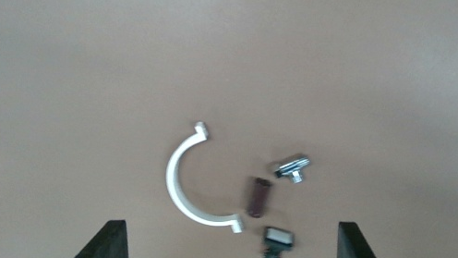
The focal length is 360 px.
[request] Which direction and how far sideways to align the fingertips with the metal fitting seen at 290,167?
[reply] 6.7 centimetres right
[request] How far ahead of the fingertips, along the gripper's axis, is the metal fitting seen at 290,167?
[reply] 41.7 centimetres
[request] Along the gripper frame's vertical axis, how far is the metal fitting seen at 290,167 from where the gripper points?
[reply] 7.4 centimetres down
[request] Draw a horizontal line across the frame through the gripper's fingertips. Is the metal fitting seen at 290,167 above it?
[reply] yes
